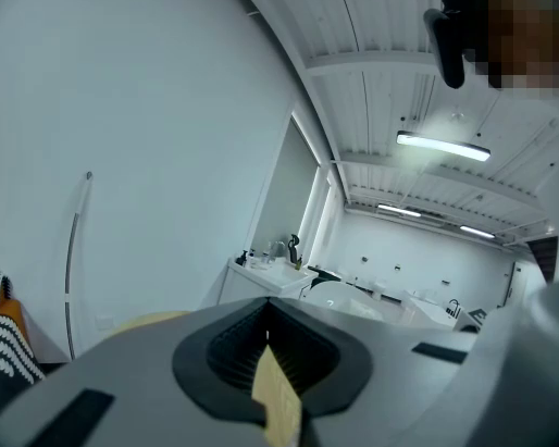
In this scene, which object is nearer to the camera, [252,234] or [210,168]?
[210,168]

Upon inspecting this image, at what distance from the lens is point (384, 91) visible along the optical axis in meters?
1.317

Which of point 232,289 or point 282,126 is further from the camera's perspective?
point 282,126

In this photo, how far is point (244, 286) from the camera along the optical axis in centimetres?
116.8

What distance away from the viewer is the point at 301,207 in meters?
2.636

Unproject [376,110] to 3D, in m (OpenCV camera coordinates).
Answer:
(1.217, -1.376, 1.617)

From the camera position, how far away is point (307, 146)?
231.8 centimetres

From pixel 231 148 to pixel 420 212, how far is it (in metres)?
5.114

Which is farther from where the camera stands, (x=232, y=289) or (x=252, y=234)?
(x=252, y=234)

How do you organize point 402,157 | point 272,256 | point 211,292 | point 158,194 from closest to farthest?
point 158,194 < point 211,292 < point 272,256 < point 402,157

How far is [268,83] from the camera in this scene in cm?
110.7

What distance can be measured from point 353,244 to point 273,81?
4.786m

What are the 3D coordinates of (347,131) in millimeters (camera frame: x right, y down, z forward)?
(1051, -1400, 2210)

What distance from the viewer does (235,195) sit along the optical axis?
1.151 metres

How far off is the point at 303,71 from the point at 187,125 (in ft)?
4.258

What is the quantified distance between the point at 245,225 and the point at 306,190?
5.240 feet

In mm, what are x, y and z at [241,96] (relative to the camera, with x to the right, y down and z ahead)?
(-249, -887, 942)

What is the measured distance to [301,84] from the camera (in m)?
1.540

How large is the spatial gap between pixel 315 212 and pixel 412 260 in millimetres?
3759

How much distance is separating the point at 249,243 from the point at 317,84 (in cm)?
191.1

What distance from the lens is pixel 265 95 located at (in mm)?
1128

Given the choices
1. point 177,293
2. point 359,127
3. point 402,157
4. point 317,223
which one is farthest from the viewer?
point 317,223

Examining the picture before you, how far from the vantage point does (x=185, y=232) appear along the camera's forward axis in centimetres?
87.0
